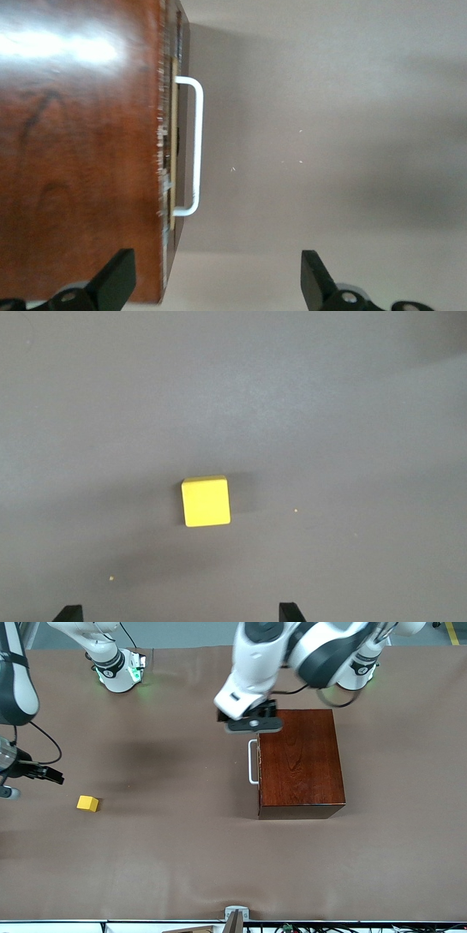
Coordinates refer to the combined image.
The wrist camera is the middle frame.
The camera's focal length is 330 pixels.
Query: Is the block at [206, 501] sitting left or right of the fingertips?
Result: Right.
